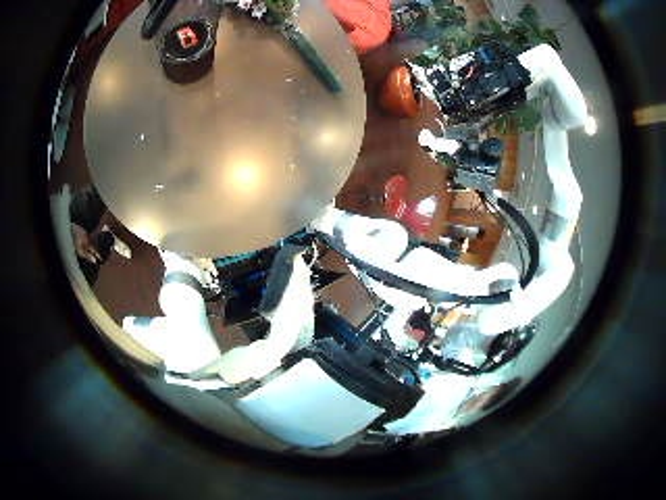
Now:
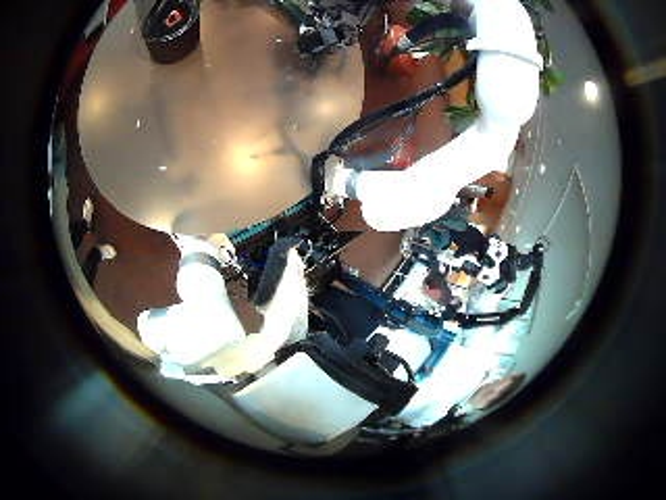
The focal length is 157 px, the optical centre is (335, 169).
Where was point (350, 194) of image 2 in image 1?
[337, 235]
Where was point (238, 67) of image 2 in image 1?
[250, 97]
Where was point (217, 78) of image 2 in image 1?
[228, 103]
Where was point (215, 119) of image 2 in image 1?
[220, 144]
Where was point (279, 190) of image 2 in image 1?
[272, 222]
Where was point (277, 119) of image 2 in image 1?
[280, 154]
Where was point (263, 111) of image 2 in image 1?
[267, 144]
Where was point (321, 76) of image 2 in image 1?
[327, 116]
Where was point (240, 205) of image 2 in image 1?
[231, 231]
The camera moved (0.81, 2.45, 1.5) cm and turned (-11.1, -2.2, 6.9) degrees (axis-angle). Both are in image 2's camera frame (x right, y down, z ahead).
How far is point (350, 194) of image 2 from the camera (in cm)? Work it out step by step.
Same point in image 1: (337, 235)
Lens distortion: small
Corrected for the turn = (337, 235) rotated by (11.1, 2.2, -6.9) degrees = (348, 201)
Disparity in y = 201 - 194 = 7 px, too small to triangulate
Depth ≈ 46.1 cm
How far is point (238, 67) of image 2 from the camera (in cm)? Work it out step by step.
Same point in image 1: (250, 97)
Lens distortion: too large to triangulate
Depth ≈ 27.4 cm
